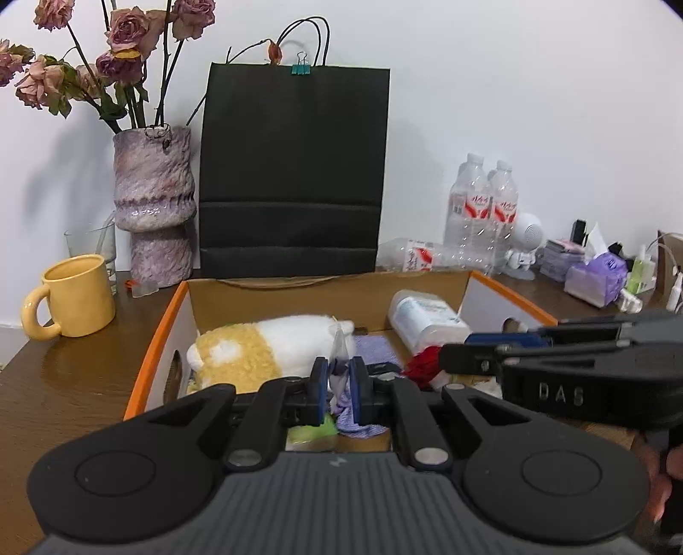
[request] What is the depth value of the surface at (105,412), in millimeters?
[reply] ~202 millimeters
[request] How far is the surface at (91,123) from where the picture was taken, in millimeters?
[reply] ~401 millimeters
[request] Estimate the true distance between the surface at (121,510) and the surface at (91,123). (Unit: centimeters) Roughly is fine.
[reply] ~66 centimeters
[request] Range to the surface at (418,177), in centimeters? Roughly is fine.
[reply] ~55 centimeters
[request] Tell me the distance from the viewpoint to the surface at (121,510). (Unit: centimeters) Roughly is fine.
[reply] ~4 centimeters
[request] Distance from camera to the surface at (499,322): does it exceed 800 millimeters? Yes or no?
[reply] no
